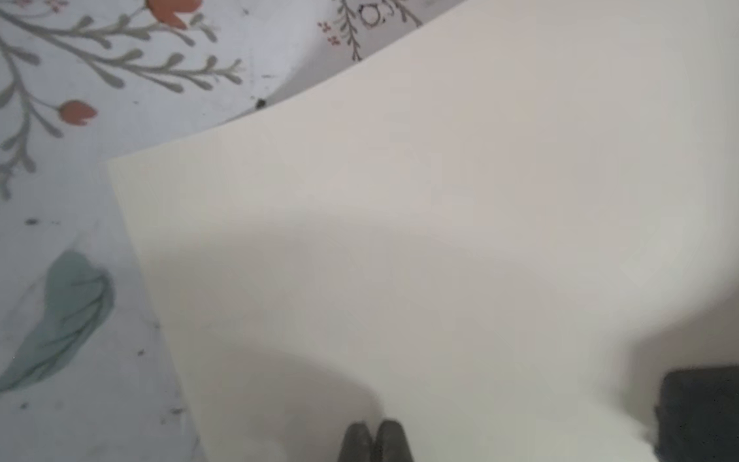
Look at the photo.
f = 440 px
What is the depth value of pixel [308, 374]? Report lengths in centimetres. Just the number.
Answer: 9.9
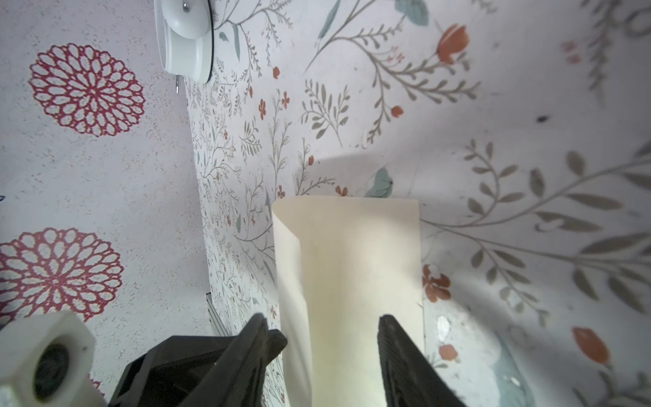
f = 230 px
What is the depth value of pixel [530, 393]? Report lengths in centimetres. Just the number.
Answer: 8.1
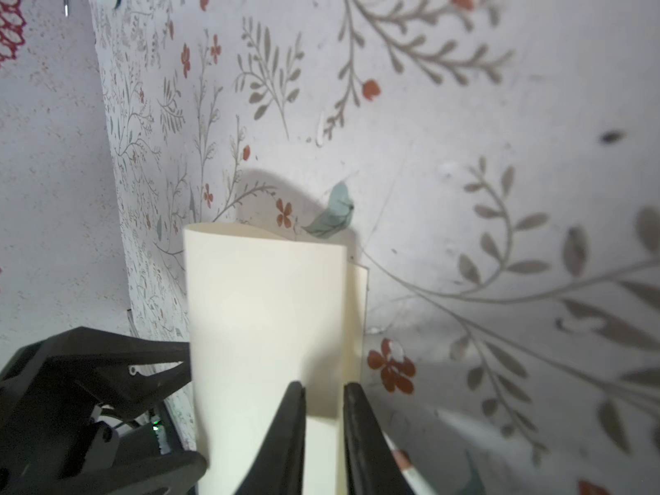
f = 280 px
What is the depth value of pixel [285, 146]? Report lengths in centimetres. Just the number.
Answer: 10.9
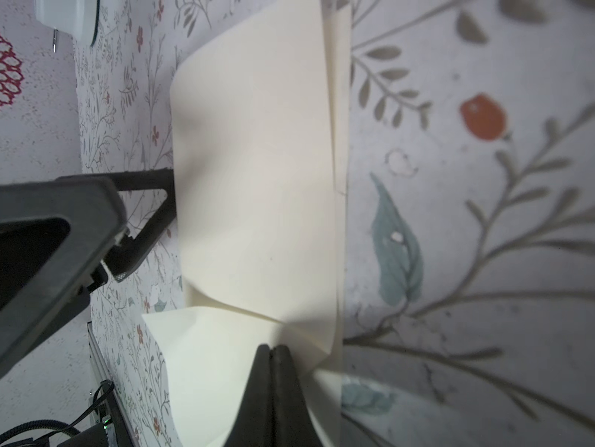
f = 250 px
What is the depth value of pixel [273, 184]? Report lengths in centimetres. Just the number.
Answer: 9.0
